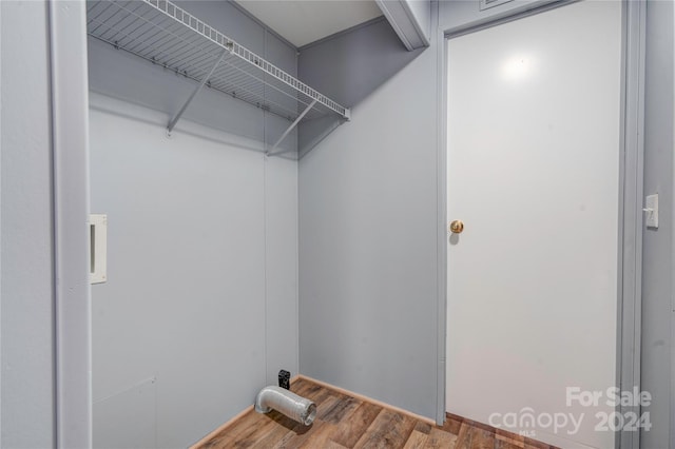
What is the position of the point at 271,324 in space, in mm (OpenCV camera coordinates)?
(-394, 595, 1765)

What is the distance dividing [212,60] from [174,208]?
67 centimetres

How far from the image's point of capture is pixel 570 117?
4.24 feet

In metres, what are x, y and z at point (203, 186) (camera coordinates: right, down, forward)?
(-0.64, -0.18, 1.40)

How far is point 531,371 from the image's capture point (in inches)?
54.3

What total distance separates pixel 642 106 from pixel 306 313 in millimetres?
1913

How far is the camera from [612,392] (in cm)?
124

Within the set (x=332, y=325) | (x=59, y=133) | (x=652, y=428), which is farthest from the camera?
(x=332, y=325)

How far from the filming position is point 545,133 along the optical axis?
133 centimetres

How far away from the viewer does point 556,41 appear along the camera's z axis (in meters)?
1.31

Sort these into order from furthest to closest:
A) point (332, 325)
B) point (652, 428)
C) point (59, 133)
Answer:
point (332, 325)
point (652, 428)
point (59, 133)

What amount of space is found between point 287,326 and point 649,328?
5.58 feet

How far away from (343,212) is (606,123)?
1.28 metres

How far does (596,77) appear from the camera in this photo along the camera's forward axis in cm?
125

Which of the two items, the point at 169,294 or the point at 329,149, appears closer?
the point at 169,294

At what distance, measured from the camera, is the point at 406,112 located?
5.23 feet

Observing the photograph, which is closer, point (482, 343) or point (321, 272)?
point (482, 343)

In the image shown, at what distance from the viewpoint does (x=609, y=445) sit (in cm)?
126

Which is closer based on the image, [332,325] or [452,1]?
[452,1]

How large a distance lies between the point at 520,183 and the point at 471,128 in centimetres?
36

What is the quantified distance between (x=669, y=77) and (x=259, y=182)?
170cm

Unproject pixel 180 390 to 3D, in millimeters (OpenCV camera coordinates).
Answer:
(-696, 738, 1313)

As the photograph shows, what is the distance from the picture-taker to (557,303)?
4.36 feet
